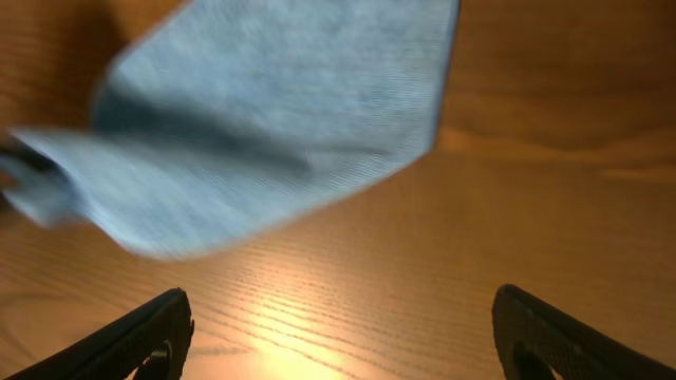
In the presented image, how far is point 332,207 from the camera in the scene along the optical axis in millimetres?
265

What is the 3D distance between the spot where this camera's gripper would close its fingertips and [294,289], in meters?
0.19

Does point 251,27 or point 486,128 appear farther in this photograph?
point 251,27

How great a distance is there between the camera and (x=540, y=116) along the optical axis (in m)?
0.23

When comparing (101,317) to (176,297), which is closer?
(176,297)

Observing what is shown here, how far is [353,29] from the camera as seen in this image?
261 millimetres

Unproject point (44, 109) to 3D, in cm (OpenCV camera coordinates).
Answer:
(-28.7, -7.9, 33.6)

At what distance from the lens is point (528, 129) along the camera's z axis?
23.2cm

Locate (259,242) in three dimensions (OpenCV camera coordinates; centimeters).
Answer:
(-6.2, 4.4, 28.0)

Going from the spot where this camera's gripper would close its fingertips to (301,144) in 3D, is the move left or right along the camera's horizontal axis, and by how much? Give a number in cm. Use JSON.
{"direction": "left", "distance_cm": 2.6}

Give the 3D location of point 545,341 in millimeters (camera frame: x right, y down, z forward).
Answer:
(42, 31, 68)

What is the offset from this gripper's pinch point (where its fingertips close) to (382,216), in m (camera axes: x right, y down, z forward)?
(0.036, -0.014, 0.161)

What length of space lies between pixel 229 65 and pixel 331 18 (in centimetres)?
9.3

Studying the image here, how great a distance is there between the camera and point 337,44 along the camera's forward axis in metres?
0.26

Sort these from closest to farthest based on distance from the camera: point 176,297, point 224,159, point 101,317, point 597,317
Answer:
point 176,297
point 597,317
point 224,159
point 101,317

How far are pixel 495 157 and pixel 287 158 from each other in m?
0.15

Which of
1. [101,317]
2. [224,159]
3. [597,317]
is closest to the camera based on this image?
[597,317]

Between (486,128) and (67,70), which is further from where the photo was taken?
(67,70)

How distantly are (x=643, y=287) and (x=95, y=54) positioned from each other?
0.47 meters

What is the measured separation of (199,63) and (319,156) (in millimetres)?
135

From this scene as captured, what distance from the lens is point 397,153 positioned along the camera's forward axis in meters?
0.25

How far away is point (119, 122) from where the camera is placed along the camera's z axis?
31.2 centimetres

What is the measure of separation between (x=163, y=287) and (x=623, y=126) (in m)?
0.37

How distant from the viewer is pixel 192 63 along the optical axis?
0.963ft

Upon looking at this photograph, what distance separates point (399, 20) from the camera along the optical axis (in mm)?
252

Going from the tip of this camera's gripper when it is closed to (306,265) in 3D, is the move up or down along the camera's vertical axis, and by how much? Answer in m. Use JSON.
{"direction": "down", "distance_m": 0.026}

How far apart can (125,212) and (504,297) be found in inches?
11.81
